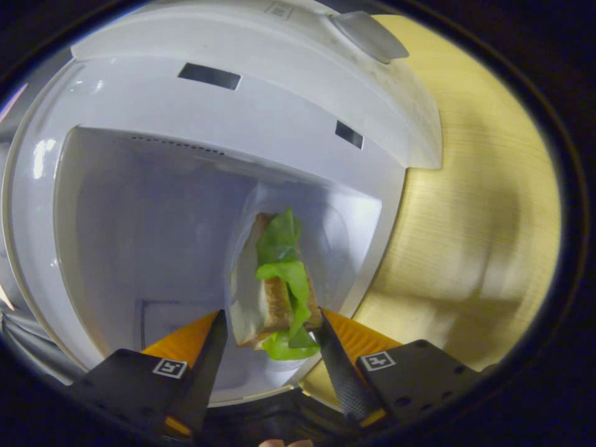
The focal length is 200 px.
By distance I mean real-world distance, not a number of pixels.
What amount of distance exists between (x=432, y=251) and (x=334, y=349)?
0.385ft

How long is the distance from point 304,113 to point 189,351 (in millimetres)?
142

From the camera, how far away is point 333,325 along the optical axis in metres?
0.108

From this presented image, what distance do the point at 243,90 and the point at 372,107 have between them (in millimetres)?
58

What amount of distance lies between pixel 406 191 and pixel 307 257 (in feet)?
0.380

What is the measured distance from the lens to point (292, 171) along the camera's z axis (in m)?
0.101

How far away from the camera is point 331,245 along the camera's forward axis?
158mm

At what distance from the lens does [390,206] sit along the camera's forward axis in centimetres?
14.4

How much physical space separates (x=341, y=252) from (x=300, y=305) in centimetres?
6.4

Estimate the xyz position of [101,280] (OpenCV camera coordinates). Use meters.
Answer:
(-0.249, 0.085, 0.149)

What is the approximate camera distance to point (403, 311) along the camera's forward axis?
144 millimetres

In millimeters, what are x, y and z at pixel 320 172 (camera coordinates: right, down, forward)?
(12, -29, 99)

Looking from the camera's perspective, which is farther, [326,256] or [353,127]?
[326,256]

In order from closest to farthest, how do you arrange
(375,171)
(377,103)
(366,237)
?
(377,103) → (375,171) → (366,237)

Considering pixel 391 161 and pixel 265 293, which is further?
pixel 391 161

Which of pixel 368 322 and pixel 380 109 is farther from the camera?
pixel 368 322

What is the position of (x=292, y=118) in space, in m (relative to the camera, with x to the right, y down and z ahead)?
(0.000, -0.052, 0.076)

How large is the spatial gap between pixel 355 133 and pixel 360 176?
2.9cm

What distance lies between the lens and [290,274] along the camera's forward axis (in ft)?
0.358

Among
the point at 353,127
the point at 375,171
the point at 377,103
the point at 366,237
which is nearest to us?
the point at 377,103

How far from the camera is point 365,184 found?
121 mm

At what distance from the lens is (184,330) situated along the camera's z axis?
8.7 centimetres

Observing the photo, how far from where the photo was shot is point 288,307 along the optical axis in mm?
104
